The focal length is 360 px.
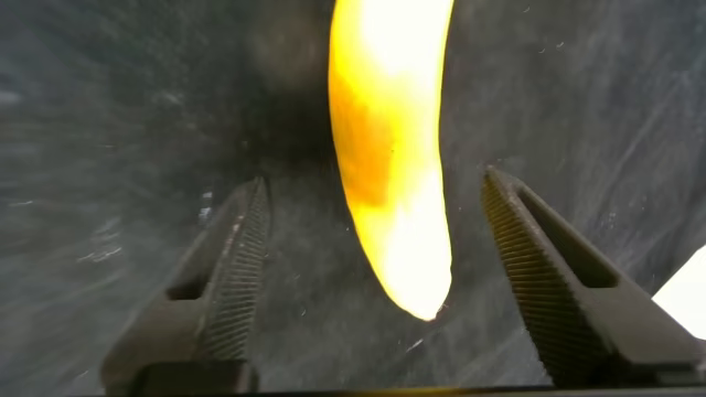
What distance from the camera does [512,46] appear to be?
0.558 feet

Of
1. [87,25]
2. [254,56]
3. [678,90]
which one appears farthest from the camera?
[678,90]

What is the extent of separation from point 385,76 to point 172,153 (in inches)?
2.68

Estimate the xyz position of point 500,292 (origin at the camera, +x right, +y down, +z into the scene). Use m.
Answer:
(0.102, 0.063, 0.236)

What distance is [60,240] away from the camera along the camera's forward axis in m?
0.100

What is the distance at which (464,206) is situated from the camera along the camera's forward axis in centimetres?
18.9

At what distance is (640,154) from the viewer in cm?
27.8

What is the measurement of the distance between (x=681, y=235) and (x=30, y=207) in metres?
0.549

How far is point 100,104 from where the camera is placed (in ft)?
0.313

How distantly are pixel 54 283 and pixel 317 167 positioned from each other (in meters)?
0.089

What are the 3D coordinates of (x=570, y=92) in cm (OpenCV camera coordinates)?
(13.1, -6.1, 20.6)

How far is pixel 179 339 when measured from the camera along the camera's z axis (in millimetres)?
65

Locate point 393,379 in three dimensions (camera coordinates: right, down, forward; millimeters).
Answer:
(27, 105, 205)

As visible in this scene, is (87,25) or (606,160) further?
(606,160)

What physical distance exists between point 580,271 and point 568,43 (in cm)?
16.5

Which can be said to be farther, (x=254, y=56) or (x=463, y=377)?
(x=463, y=377)

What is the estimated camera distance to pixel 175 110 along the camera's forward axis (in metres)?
0.105

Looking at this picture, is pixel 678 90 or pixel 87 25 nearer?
pixel 87 25

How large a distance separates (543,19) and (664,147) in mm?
215

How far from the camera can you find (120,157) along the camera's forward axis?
10.2 cm

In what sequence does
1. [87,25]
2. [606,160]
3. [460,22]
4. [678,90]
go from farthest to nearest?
[678,90], [606,160], [460,22], [87,25]

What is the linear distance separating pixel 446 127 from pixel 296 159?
0.075m

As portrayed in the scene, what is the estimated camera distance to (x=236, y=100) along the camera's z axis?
0.113 meters
